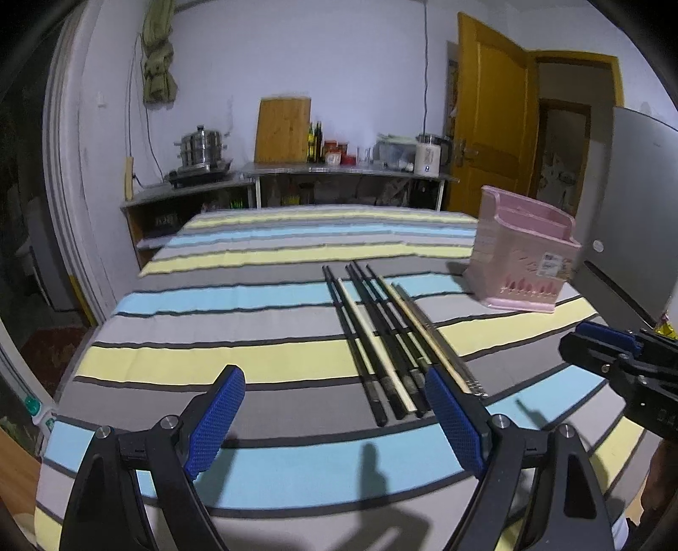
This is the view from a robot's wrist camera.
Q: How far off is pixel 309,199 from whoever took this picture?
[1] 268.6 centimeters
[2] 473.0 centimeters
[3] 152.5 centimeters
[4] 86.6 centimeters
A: [3] 152.5 centimeters
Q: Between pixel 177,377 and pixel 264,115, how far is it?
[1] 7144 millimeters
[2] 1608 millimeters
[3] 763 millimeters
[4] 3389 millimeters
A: [2] 1608 millimeters
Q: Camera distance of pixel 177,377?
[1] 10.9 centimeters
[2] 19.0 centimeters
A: [2] 19.0 centimeters
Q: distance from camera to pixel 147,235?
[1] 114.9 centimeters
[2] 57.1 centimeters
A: [1] 114.9 centimeters
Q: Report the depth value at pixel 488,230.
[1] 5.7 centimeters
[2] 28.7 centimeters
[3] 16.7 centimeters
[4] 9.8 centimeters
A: [2] 28.7 centimeters
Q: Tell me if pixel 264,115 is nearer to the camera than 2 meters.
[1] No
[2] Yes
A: [2] Yes
